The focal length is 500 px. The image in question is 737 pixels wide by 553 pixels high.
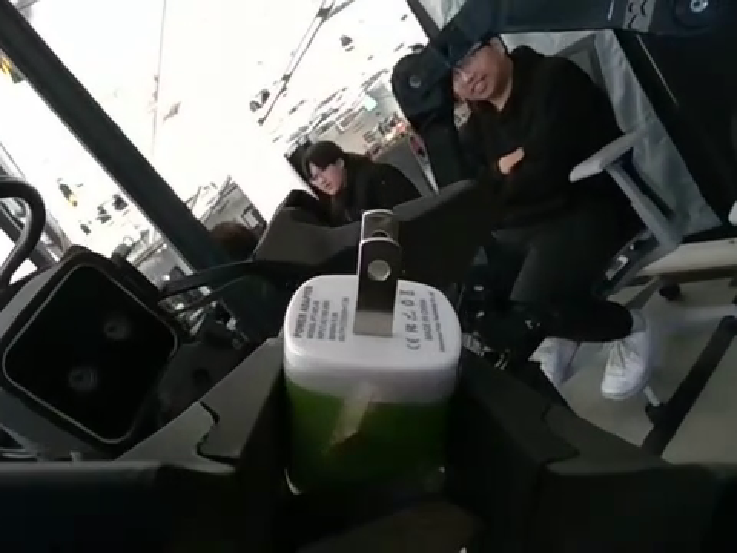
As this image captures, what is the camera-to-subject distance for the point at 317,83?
3.201 m

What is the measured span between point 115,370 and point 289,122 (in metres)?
3.288

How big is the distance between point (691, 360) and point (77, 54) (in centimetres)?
311.1

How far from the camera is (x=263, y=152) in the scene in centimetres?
326.5

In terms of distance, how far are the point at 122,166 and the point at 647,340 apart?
4.983ft

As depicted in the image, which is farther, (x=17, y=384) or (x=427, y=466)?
(x=17, y=384)

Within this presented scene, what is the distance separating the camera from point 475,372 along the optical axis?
8.8 centimetres

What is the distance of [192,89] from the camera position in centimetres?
315.8

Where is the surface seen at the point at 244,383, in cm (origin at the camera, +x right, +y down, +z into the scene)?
(-2.0, 1.7, 8.0)

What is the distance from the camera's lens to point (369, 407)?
0.079m

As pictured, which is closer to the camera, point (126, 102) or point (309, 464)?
point (309, 464)

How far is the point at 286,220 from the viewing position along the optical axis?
0.174 m

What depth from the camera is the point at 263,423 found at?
67 millimetres

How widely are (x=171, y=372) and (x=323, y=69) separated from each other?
3.323 meters

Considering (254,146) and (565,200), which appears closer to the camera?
(565,200)

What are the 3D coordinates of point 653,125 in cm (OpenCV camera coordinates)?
(90.6, -48.4, 167.3)

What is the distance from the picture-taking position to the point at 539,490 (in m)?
0.062

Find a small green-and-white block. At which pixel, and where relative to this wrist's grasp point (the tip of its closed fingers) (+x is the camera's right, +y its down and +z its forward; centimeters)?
(369, 383), offset (0.0, -0.3, -3.2)
